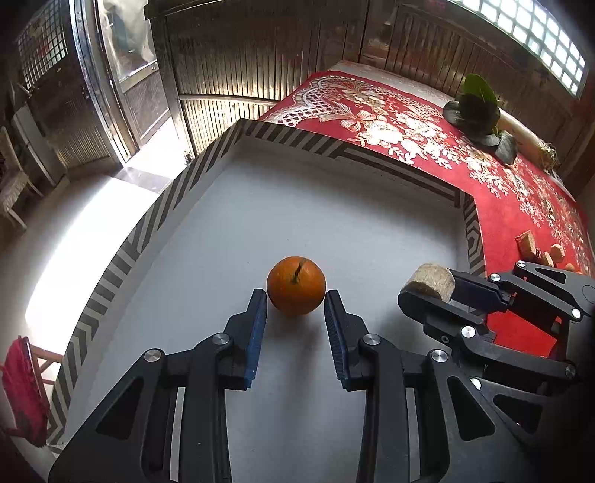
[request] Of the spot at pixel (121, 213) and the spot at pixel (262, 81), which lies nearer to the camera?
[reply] spot at pixel (262, 81)
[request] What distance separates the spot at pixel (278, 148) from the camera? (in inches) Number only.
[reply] 7.8
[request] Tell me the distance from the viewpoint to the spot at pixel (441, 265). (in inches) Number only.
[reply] 6.1
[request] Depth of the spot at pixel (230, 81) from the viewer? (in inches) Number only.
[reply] 26.7
